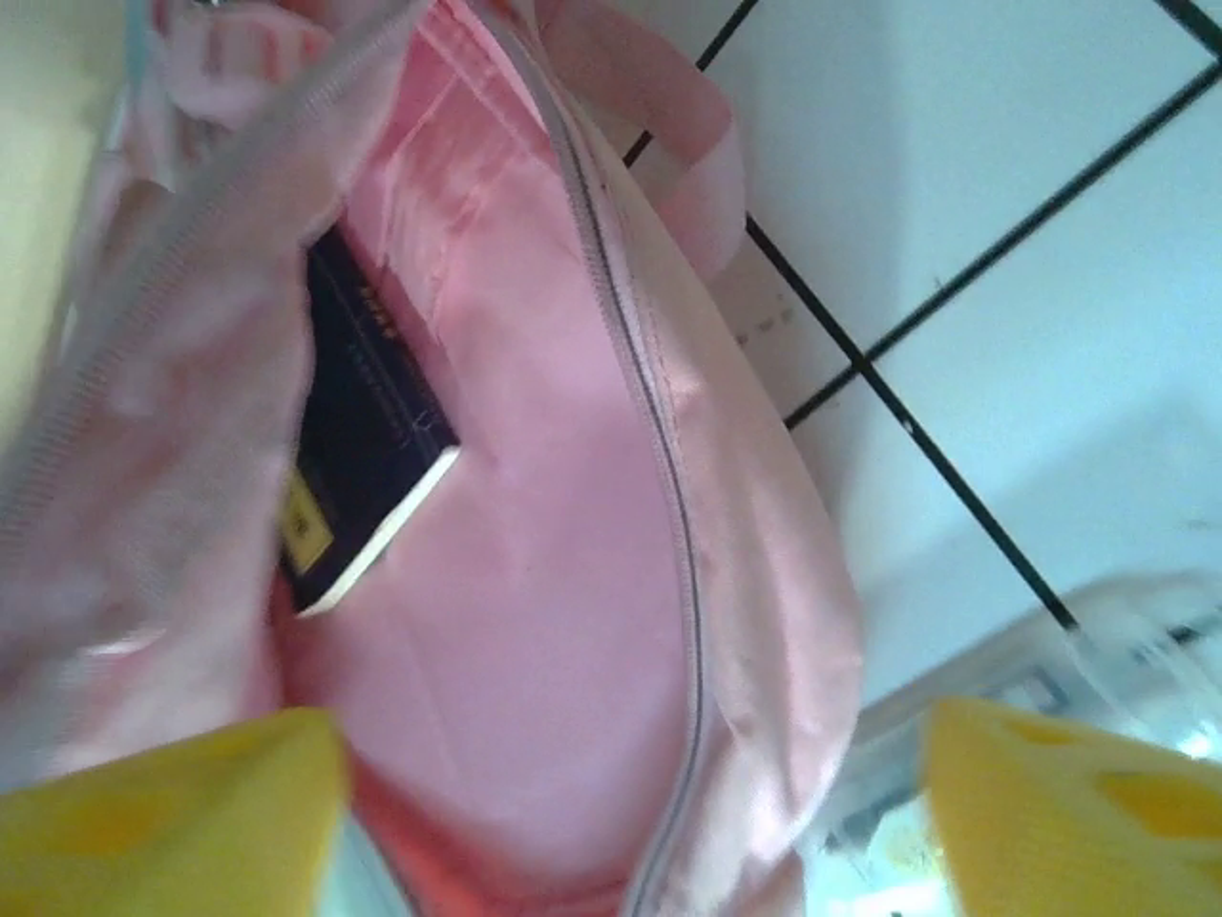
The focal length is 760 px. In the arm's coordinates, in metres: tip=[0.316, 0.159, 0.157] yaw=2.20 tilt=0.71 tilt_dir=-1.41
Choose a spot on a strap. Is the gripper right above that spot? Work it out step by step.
Strap: at (608, 58)
Going straight down, the gripper lands at: (945, 514)
Offset right in the picture ≈ -0.106 m
Offset up in the picture ≈ 0.139 m
Picture right, in the arm's axes = (cos(yaw), sin(yaw)) = (cos(2.20), sin(2.20)) = (-0.589, 0.808)
Picture up, in the arm's axes = (-sin(yaw), cos(yaw)) = (-0.808, -0.589)
Move = offset right * picture right + offset up * picture up = -0.106 * (-0.589, 0.808) + 0.139 * (-0.808, -0.589) = (-0.050, -0.168) m
New position = tip + move = (0.316, 0.159) + (-0.050, -0.168) = (0.266, -0.009) m
Length of the move = sqrt((-0.050)^2 + (-0.168)^2) = 0.175 m
Lined up (within 0.02 m)? 0.175 >= 0.02, so no
